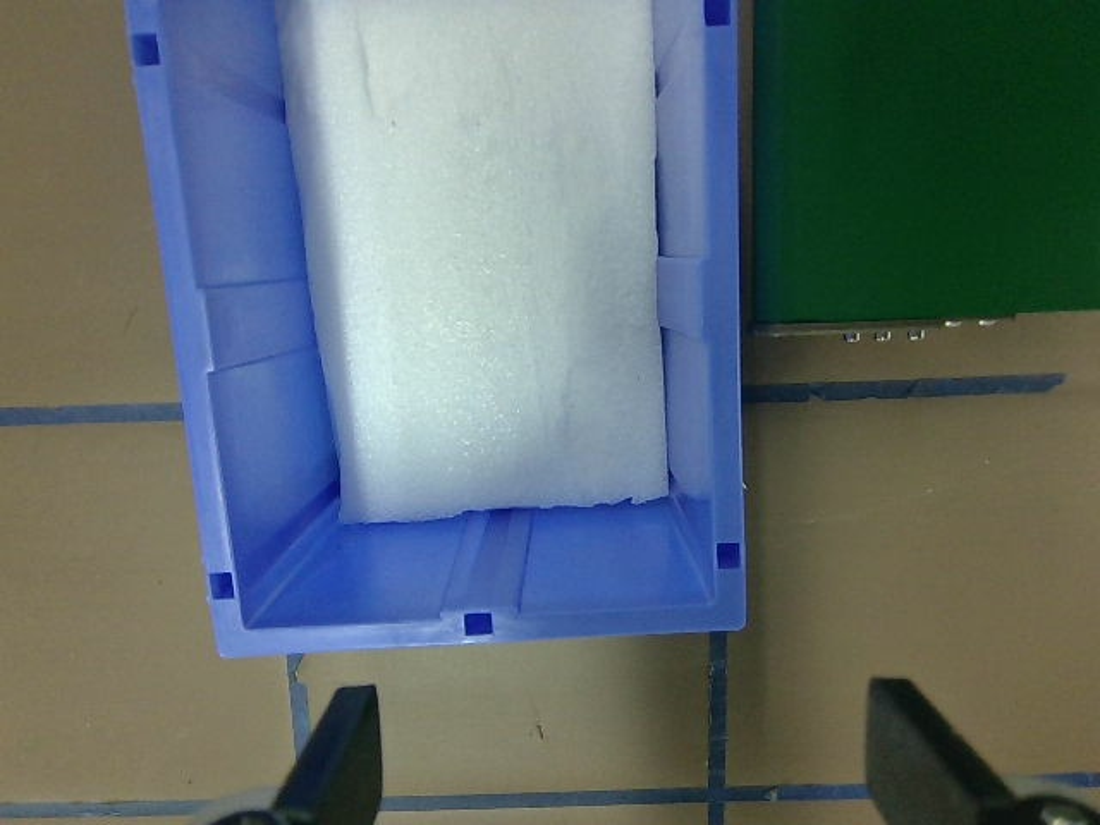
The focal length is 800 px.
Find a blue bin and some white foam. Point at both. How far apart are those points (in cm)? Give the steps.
Blue bin: pixel (303, 583), depth ≈ 35.0 cm
White foam: pixel (475, 136), depth ≈ 37.5 cm
Offset across the image ≈ 21.7 cm
Depth offset = 37.5 − 35.0 = 2.5 cm
Straight-line distance = √(offset across the image² + depth offset²) = √(21.7² + 2.5²) = 21.8 cm
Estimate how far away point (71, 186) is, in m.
0.404
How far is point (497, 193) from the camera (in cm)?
38.0
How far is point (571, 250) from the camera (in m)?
0.385
